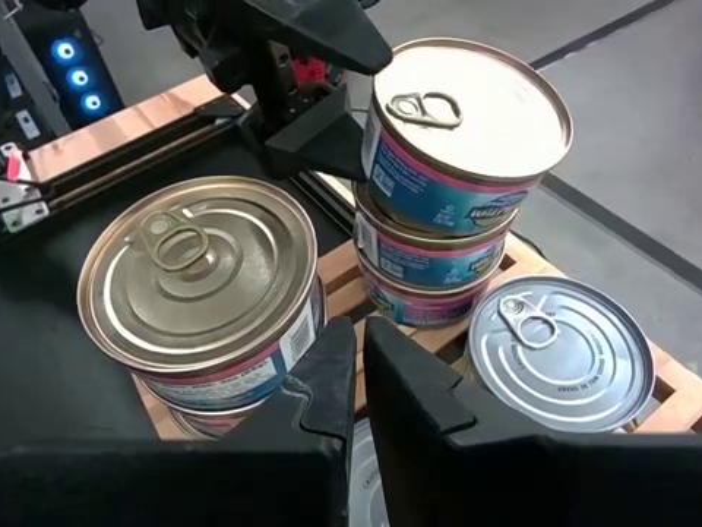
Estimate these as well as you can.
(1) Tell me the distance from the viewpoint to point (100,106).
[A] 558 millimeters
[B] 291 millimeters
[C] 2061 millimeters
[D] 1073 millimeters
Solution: [C] 2061 millimeters
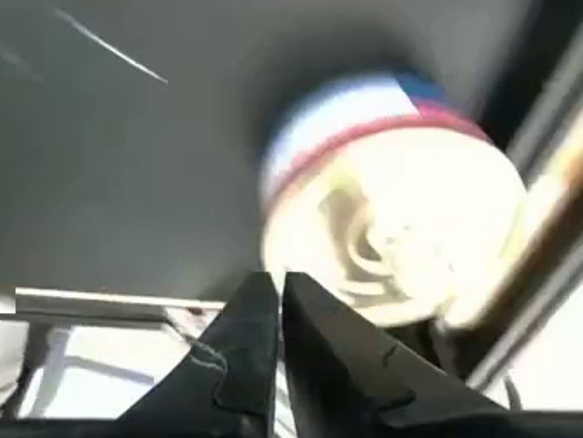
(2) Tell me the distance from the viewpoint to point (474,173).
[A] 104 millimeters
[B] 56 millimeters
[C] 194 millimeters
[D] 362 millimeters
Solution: [C] 194 millimeters
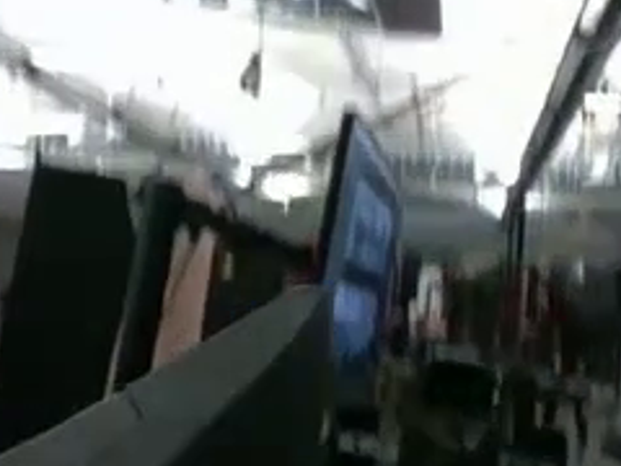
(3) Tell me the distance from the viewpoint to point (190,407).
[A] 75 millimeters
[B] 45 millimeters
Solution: [A] 75 millimeters
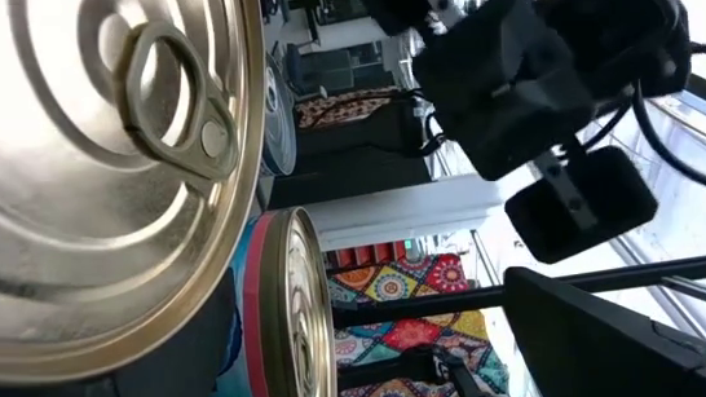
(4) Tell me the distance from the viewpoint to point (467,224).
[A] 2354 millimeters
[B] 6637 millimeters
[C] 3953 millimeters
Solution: [C] 3953 millimeters
